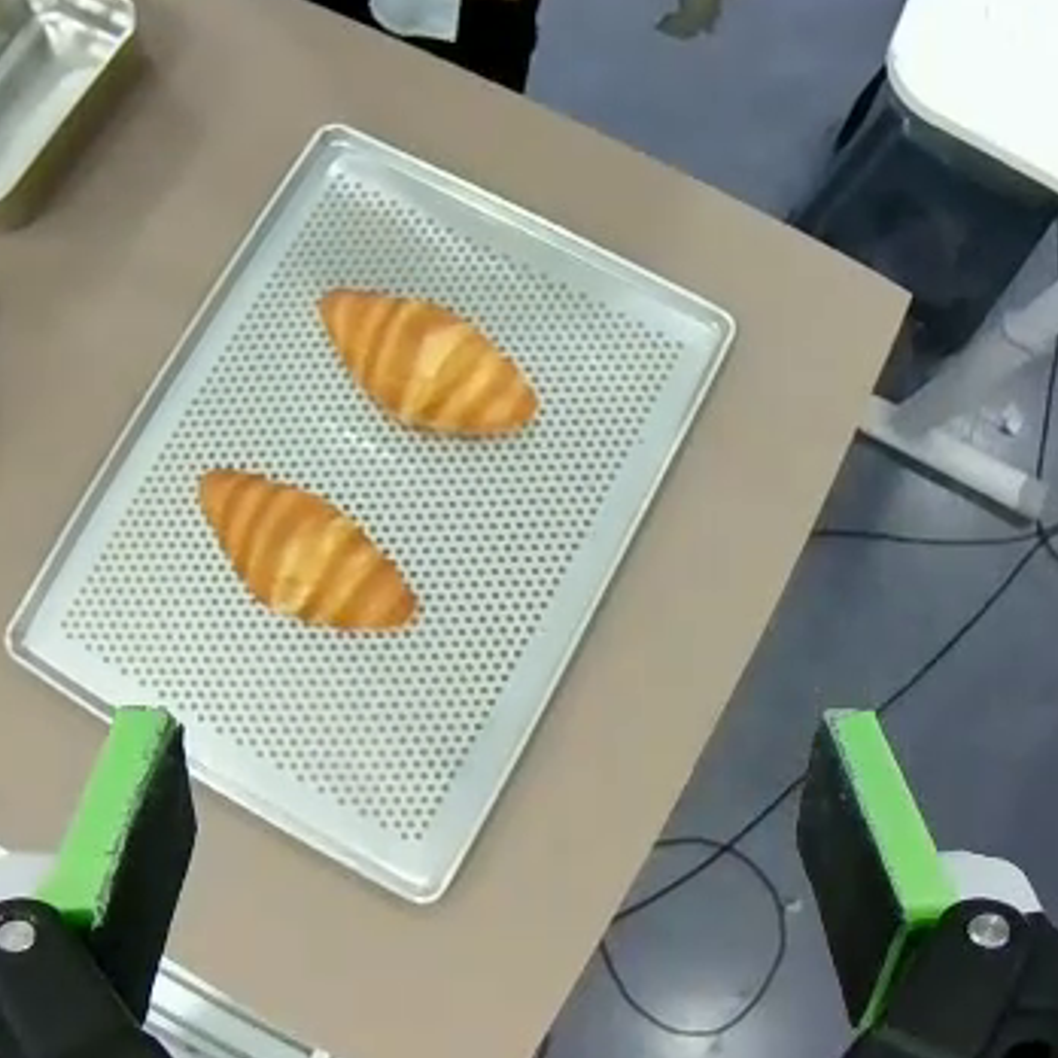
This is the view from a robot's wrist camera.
Is the golden-brown croissant bread at (305, 560) small enough across to fit a 10 centimetres opening? Return a boolean. -> true
Is the baking tray at (372, 746) small enough across to fit a 20 centimetres opening? Return a boolean. -> false
length the golden-brown croissant bread at (305, 560) please
Answer in cm. Round it. Write numbers in words. -> thirteen centimetres
